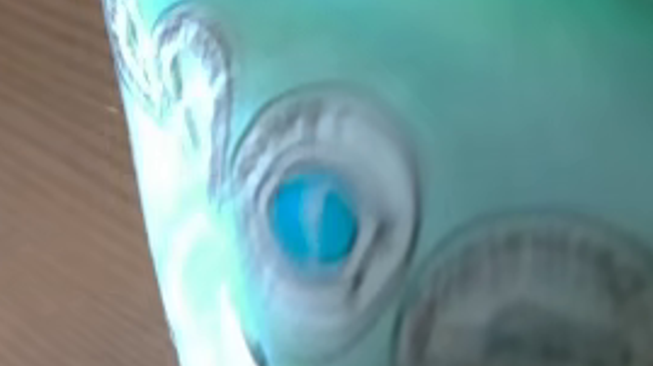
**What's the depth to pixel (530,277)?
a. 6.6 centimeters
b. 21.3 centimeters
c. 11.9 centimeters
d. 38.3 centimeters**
a.

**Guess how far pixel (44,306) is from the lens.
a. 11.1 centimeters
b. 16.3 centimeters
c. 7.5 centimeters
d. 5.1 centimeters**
b.

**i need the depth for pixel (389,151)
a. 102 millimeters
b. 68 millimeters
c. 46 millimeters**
b.

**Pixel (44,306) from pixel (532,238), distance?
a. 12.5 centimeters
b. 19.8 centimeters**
a.

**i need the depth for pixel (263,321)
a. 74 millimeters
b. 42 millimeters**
a.

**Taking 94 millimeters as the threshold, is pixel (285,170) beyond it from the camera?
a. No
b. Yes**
a.

